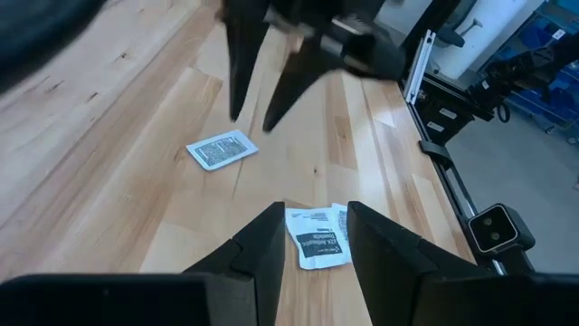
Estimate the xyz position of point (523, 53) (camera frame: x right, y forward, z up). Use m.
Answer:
(0.489, 0.610, 0.236)

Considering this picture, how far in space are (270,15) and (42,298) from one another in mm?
205

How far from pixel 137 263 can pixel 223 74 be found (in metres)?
0.247

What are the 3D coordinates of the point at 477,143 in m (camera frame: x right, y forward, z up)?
(1.910, 2.988, 0.229)

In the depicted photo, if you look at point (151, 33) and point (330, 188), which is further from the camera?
point (151, 33)

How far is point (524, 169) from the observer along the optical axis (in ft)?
9.982

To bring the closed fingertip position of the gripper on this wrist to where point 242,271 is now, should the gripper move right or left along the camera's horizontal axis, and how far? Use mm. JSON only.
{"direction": "left", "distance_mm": 20}

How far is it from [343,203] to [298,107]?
0.489ft

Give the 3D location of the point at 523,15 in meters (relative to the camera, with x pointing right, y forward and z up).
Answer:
(2.820, 3.524, 1.822)

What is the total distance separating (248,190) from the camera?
25.3cm

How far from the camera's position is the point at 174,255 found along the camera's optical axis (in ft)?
0.625

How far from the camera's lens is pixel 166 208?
21.0 centimetres

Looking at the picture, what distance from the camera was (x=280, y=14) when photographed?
0.656 ft

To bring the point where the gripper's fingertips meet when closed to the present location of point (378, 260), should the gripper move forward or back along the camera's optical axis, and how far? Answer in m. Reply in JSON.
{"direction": "back", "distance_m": 0.032}

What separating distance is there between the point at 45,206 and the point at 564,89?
218.94 inches

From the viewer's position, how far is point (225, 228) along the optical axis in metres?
0.220

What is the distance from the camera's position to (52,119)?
219mm

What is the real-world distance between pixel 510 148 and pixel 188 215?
4.063 m

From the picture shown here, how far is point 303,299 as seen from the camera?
8.17 inches

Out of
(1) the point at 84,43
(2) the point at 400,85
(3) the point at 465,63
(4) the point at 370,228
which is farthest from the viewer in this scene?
(3) the point at 465,63

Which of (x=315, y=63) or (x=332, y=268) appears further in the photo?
(x=332, y=268)

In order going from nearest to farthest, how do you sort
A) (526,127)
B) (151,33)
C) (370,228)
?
(370,228) < (151,33) < (526,127)

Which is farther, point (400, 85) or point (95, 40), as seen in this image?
point (400, 85)

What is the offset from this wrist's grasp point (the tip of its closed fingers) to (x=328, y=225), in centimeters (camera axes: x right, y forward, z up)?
(2.4, 15.4, -3.5)

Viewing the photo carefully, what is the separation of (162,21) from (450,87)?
617 mm

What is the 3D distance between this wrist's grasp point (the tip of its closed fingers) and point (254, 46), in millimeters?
141

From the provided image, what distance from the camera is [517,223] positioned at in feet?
0.992
